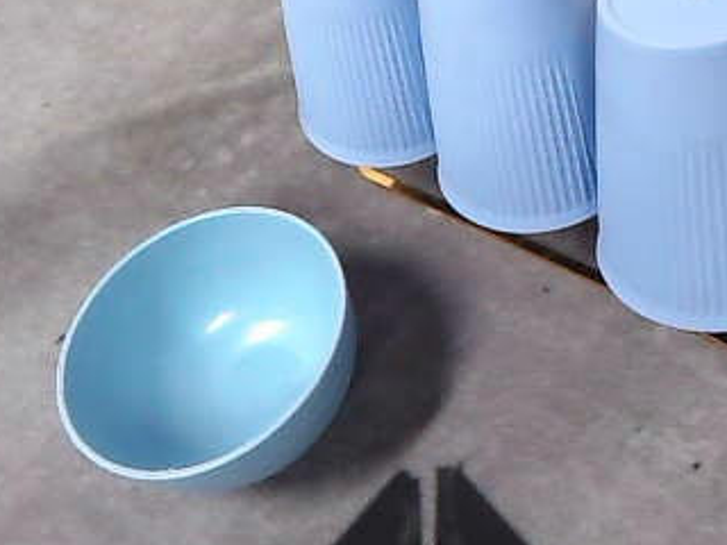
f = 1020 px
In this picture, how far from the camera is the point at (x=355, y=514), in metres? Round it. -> 0.39 m
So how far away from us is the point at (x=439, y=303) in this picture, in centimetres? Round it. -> 43 cm
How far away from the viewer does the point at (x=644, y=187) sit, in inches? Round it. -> 12 in
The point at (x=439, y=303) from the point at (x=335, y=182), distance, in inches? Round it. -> 4 in
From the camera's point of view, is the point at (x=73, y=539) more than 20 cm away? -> yes
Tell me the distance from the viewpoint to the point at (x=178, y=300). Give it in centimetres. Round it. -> 44 cm
